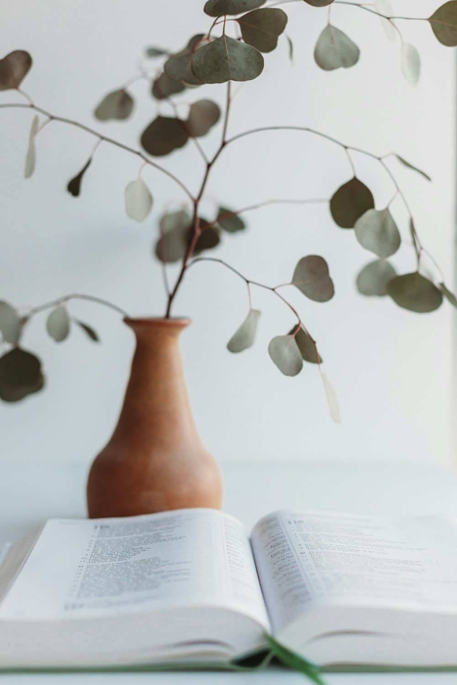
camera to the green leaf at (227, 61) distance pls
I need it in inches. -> 30 inches
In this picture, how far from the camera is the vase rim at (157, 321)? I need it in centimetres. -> 90 centimetres
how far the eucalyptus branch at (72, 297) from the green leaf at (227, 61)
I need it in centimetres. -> 34 centimetres
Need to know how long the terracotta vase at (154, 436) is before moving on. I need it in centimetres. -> 18 centimetres
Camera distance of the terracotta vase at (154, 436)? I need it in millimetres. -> 899 millimetres
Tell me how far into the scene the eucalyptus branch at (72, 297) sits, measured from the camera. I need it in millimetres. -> 1002 millimetres
